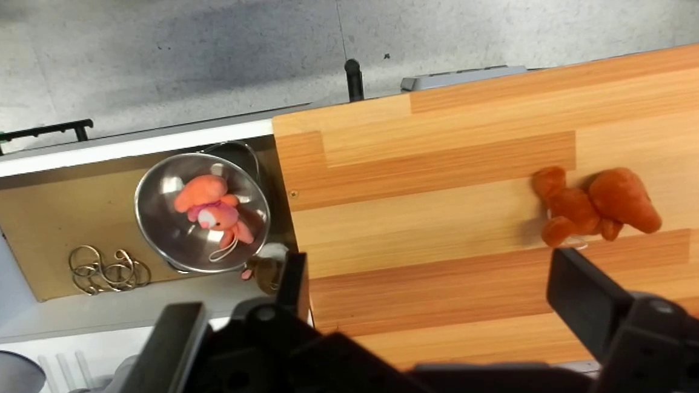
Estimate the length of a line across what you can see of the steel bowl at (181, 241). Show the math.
Physical span ≈ 11.4 cm
Opposite edges: (160, 254), (244, 170)
Span in the image = √((244 − 160)² + (254 − 170)²) = 119 px
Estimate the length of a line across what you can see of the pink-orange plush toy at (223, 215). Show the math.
Physical span ≈ 8.3 cm
Opposite edges: (186, 183), (253, 240)
Span in the image = √((253 − 186)² + (240 − 183)²) = 88 px
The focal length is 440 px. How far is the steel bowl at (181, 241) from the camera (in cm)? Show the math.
Distance = focal length × physical span / span in the image = 440 × 11.4 / 119 = 42.2 cm
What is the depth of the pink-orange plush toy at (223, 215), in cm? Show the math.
Distance = focal length × physical span / span in the image = 440 × 8.3 / 88 = 41.5 cm
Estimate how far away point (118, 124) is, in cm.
94.7
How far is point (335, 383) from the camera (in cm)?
8.5
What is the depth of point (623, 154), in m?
0.327
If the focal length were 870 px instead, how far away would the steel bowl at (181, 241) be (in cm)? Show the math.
Distance = focal length × physical span / span in the image = 870 × 11.4 / 119 = 83.3 cm
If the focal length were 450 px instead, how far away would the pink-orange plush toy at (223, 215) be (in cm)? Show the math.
Distance = focal length × physical span / span in the image = 450 × 8.3 / 88 = 42.4 cm
